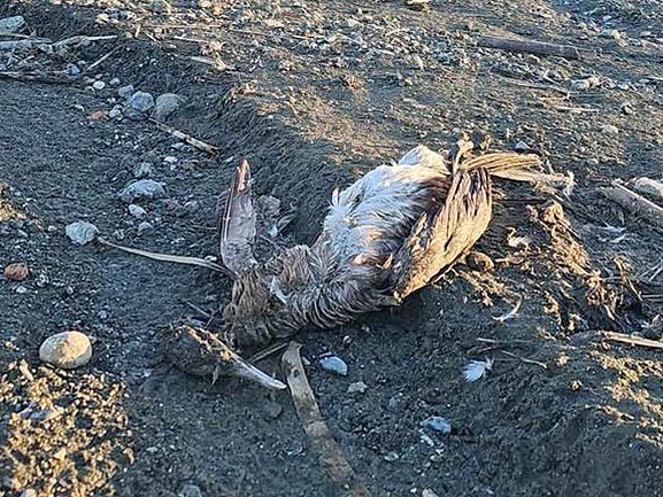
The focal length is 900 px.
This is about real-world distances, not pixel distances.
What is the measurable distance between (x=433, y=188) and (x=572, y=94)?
8.72ft

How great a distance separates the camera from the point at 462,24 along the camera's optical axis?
7920 millimetres

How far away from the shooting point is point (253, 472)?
3.10 metres

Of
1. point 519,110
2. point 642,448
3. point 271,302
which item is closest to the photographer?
point 642,448

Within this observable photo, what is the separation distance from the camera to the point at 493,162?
4.28 metres

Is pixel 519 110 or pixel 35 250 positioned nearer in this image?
pixel 35 250

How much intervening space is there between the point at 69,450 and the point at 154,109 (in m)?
3.25

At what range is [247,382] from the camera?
345cm

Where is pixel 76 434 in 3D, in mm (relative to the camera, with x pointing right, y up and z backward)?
(-879, -641, -3106)

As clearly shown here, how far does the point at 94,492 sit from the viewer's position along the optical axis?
2917 millimetres

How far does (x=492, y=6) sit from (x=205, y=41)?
3456 millimetres

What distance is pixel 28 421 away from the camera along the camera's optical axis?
10.2ft

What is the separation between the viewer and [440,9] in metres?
8.48

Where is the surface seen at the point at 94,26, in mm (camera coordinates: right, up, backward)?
(-1793, 1680, -6830)

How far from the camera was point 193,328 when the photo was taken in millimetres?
3533

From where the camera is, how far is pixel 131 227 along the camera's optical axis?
4579 millimetres

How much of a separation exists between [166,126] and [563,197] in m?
2.53

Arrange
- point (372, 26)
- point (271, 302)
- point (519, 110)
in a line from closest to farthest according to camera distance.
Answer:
1. point (271, 302)
2. point (519, 110)
3. point (372, 26)

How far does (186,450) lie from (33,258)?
147 centimetres

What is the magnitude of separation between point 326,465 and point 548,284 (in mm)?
1261

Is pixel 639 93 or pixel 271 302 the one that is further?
pixel 639 93

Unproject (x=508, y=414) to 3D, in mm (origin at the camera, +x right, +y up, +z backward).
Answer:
(632, -595, -3195)
